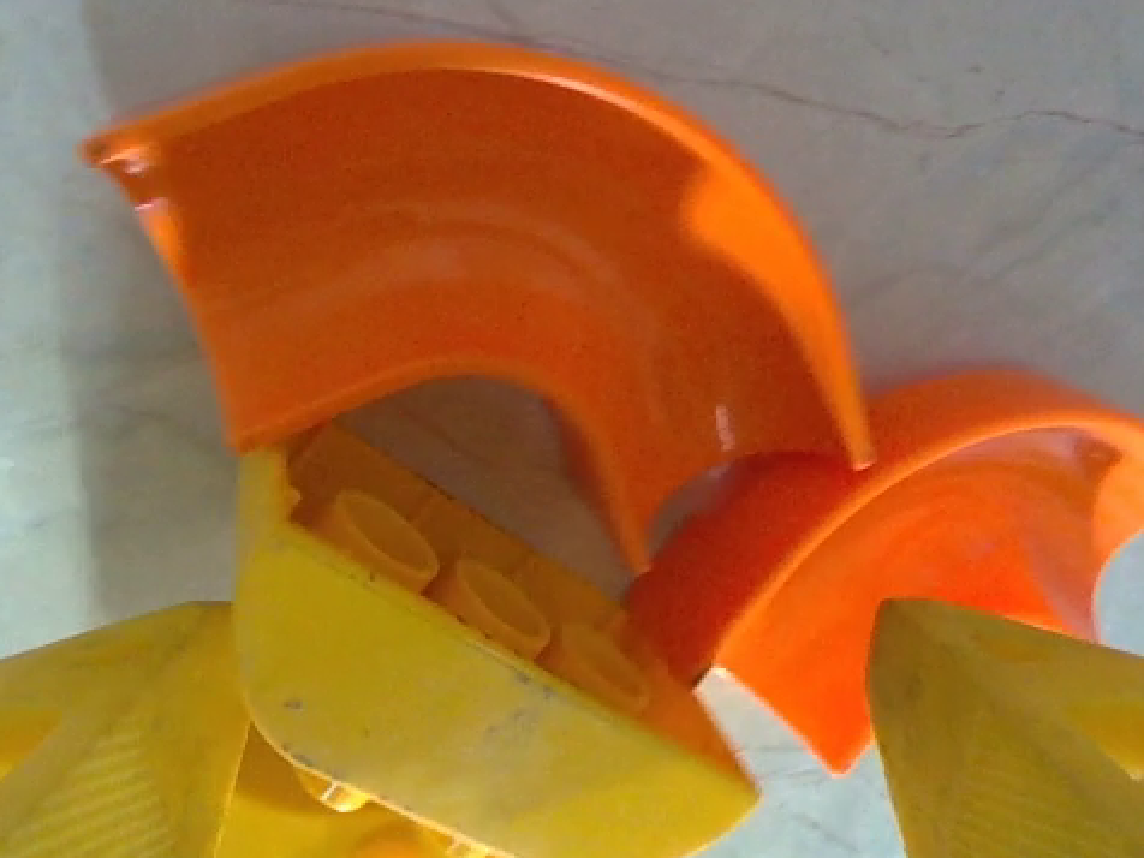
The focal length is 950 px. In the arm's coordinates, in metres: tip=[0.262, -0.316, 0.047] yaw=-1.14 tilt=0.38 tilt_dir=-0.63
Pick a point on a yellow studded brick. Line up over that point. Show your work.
Yellow studded brick: pixel (443, 666)
Where the gripper would land: (556, 653)
Offset right in the picture ≈ -0.013 m
Offset up in the picture ≈ 0.004 m
Picture right, in the arm's axes = (cos(yaw), sin(yaw)) = (cos(-1.14), sin(-1.14)) = (0.418, -0.909)
Picture up, in the arm's axes = (-sin(yaw), cos(yaw)) = (0.909, 0.418)
Move = offset right × picture right + offset up × picture up = -0.013 × (0.418, -0.909) + 0.004 × (0.909, 0.418) = (-0.002, 0.013) m
Goal = tip + move = (0.262, -0.316) + (-0.002, 0.013) = (0.260, -0.303) m
Distance to move = √((-0.002)² + 0.013²) = 0.013 m
Lined up before the move (within 0.02 m)? 0.013 < 0.02, so yes
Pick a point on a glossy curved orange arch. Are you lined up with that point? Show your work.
Glossy curved orange arch: pixel (489, 246)
Where the gripper would land: (556, 653)
Offset right in the picture ≈ -0.002 m
Offset up in the picture ≈ 0.038 m
Picture right, in the arm's axes = (cos(yaw), sin(yaw)) = (cos(-1.14), sin(-1.14)) = (0.418, -0.909)
Picture up, in the arm's axes = (-sin(yaw), cos(yaw)) = (0.909, 0.418)
Move = offset right × picture right + offset up × picture up = -0.002 × (0.418, -0.909) + 0.038 × (0.909, 0.418) = (0.034, 0.018) m
Goal = tip + move = (0.262, -0.316) + (0.034, 0.018) = (0.296, -0.298) m
Distance to move = √(0.034² + 0.018²) = 0.038 m
Lined up (within 0.02 m)? 0.038 ≥ 0.02, so no
